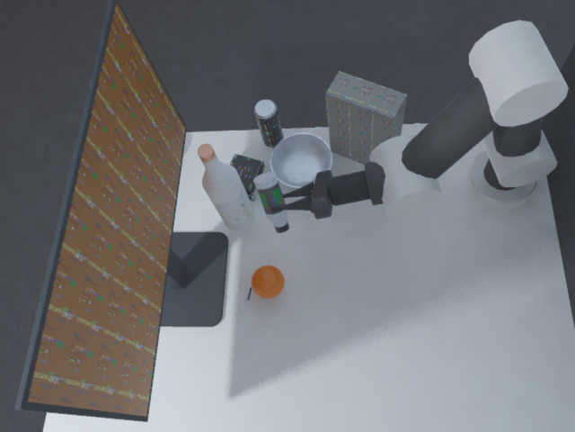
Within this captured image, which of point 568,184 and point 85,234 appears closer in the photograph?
point 85,234

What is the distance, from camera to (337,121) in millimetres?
1118

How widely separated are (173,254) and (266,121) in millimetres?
362

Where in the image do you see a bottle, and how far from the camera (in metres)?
(225,191), 1.025 metres

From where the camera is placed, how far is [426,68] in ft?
7.765

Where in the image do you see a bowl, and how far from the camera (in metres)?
[300,159], 1.251 metres

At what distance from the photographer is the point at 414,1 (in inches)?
99.81

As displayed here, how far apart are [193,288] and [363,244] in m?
0.391

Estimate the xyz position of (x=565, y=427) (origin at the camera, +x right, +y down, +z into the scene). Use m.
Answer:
(0.518, 0.392, 0.958)

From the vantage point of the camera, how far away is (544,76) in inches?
29.18

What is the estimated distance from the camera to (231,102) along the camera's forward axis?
2.427 m

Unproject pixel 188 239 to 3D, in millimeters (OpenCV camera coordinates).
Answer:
(-231, 55, 1196)

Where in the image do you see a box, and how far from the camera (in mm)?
[362, 116], 1051 mm

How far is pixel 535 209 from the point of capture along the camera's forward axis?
44.62 inches

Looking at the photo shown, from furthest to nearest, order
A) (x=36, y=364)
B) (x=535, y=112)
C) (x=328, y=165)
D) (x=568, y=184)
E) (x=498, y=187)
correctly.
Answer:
(x=328, y=165) → (x=498, y=187) → (x=568, y=184) → (x=535, y=112) → (x=36, y=364)

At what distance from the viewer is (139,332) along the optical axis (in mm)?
883

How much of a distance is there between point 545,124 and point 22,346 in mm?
2017

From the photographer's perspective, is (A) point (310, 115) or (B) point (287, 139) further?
(A) point (310, 115)

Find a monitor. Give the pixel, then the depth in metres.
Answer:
[119, 247], 0.813 metres

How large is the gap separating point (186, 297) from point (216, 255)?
115mm

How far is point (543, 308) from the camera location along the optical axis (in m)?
1.048
